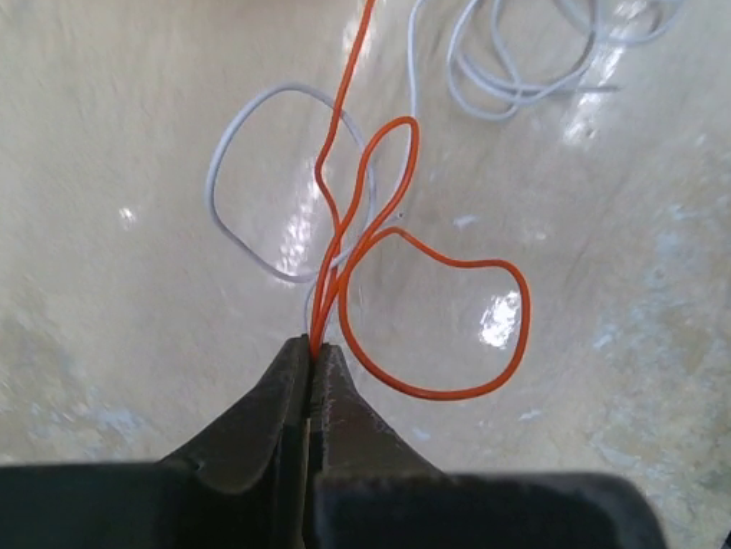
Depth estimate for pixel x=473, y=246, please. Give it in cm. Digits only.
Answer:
21.0
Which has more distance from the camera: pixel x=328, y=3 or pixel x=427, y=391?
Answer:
pixel x=427, y=391
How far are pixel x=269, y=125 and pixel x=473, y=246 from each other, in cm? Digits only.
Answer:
8.8
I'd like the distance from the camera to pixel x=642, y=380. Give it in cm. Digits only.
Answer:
21.6
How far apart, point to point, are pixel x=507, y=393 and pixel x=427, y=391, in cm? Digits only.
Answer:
3.1
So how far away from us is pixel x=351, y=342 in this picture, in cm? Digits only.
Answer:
22.4
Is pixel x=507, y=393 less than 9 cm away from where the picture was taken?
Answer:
No
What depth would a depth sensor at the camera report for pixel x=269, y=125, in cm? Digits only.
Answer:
20.6
